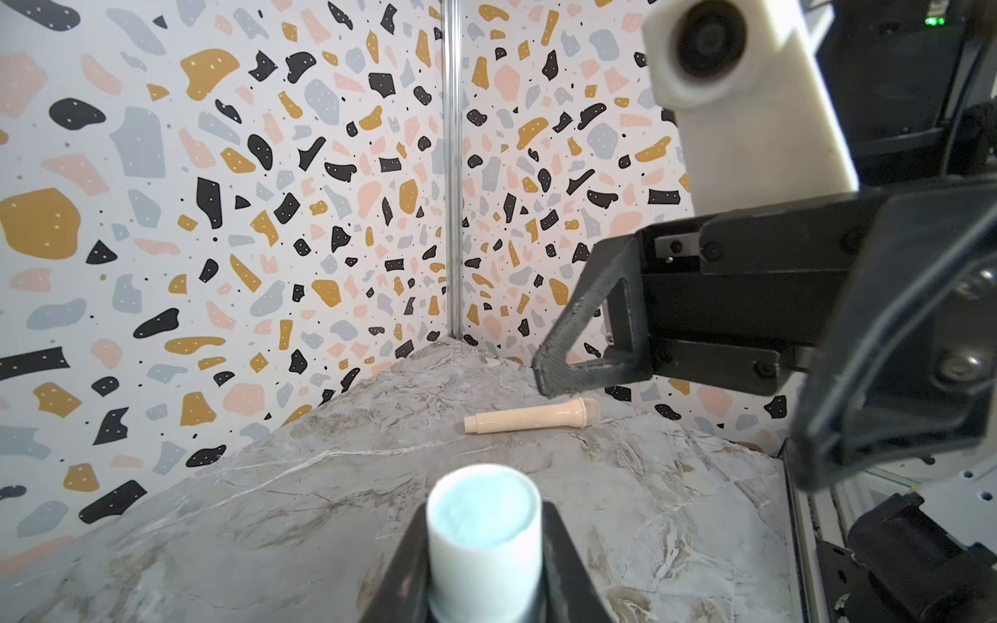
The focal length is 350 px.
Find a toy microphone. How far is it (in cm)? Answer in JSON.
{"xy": [530, 416], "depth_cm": 59.2}
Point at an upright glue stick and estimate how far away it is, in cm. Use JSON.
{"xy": [484, 533], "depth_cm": 6.3}
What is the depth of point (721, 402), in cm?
65.3
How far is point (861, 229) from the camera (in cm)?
10.0
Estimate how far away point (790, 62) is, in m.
0.10
